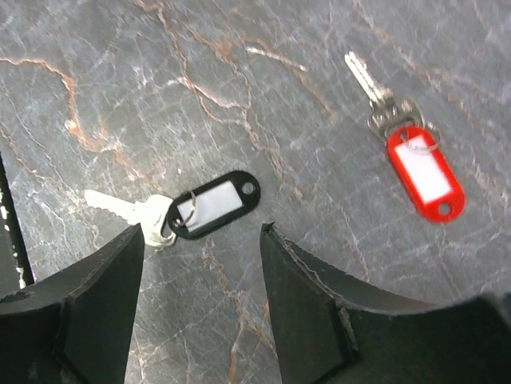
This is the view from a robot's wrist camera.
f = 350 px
Length of the red key (longest side)? Round it. 5 centimetres
Measure the width of the red key from the image. Round it. 2 centimetres
Estimate the distance between the camera and the red key. Round it. 16 centimetres
